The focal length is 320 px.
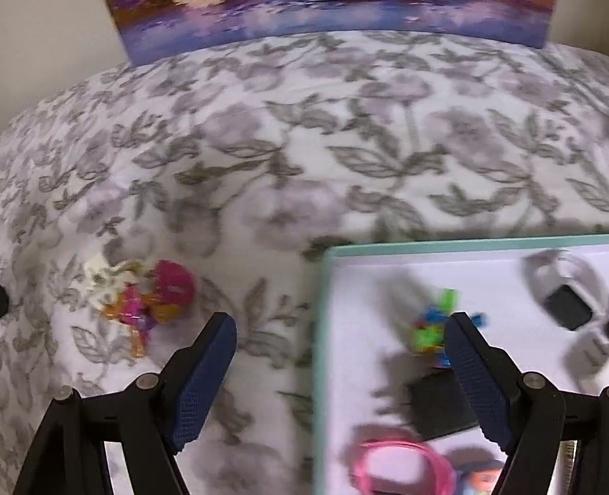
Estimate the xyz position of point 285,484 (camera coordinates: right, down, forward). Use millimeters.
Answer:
(-17, 159, 170)

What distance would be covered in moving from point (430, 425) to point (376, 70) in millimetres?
306

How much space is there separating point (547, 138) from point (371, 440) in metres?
0.29

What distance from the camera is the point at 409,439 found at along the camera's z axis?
0.515 feet

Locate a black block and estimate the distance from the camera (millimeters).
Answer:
(438, 408), 147 millimeters

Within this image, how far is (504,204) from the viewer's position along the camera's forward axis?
0.687 ft

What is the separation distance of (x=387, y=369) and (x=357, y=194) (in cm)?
12.5

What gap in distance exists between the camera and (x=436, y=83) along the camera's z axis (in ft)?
0.85

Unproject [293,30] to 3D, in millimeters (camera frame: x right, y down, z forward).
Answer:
(-20, -265, 326)

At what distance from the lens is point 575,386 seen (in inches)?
5.80

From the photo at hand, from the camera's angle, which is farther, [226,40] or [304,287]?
[226,40]

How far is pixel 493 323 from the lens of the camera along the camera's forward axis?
0.18 m

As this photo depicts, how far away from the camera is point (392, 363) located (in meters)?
0.19

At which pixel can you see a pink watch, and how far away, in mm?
[404,475], 156 mm

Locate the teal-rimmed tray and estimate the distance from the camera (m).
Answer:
(324, 322), 0.179 m

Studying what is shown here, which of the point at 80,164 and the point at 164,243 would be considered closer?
the point at 164,243

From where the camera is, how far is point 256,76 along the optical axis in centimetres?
30.4

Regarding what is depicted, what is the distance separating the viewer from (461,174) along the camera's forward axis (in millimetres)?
224

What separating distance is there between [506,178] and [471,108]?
0.08 metres
